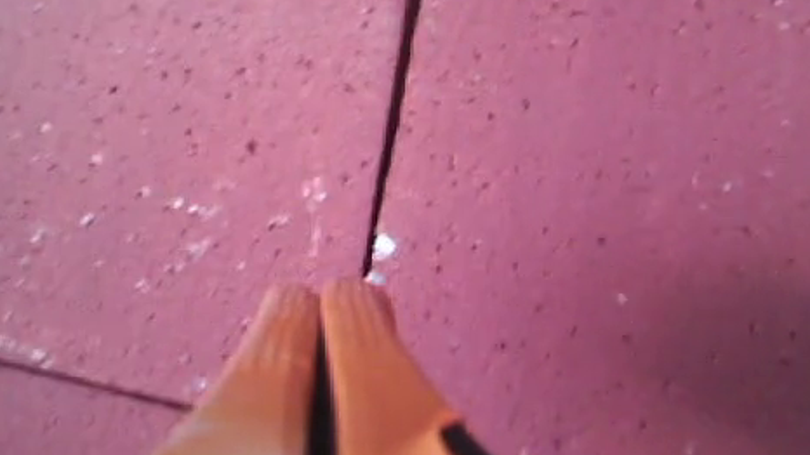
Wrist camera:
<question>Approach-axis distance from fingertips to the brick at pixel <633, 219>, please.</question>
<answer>Around 5.5 centimeters to go.</answer>
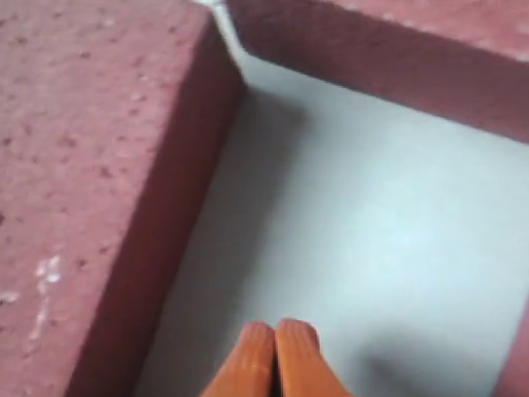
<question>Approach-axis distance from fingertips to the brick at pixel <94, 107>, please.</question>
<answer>Around 1.9 centimeters to go.</answer>
